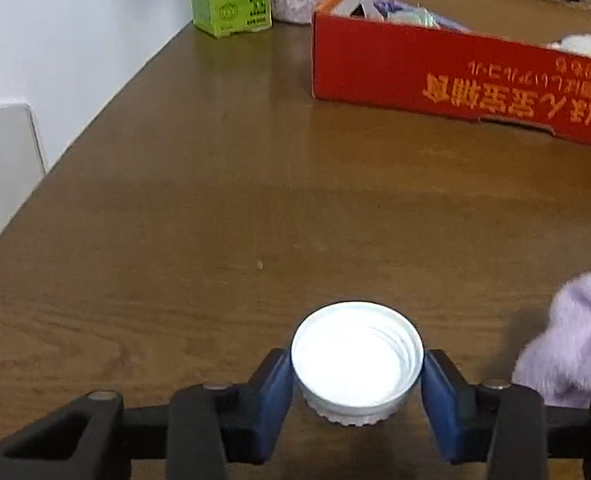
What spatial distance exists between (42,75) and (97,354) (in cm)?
73.3

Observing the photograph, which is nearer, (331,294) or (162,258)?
(331,294)

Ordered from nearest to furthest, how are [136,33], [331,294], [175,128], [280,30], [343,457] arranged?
[343,457] < [331,294] < [175,128] < [280,30] < [136,33]

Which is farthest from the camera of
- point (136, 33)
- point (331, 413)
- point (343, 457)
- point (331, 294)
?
point (136, 33)

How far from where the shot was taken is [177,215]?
0.289 m

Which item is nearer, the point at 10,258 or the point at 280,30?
the point at 10,258

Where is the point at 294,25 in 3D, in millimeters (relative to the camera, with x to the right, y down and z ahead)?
(-6, -247, 578)

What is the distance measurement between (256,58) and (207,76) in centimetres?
6.1

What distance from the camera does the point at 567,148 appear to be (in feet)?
1.144

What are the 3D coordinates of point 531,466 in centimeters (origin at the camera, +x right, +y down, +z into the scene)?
(3.5, 3.5, 6.9)

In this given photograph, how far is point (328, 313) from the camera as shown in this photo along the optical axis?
0.164 meters

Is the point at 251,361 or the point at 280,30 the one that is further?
the point at 280,30

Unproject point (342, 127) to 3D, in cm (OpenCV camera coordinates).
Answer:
(3.2, -7.9, 36.6)

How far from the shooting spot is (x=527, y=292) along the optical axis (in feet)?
0.773

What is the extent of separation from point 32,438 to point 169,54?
19.28 inches

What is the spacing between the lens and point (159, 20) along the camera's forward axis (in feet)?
2.328

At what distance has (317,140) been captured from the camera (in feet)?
1.162

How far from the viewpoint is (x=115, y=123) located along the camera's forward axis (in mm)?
383

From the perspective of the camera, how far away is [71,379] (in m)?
0.202

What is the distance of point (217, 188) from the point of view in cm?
30.9

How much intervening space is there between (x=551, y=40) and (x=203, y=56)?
1.230 ft

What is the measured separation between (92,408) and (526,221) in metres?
0.256

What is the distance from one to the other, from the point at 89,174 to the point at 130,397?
182 millimetres
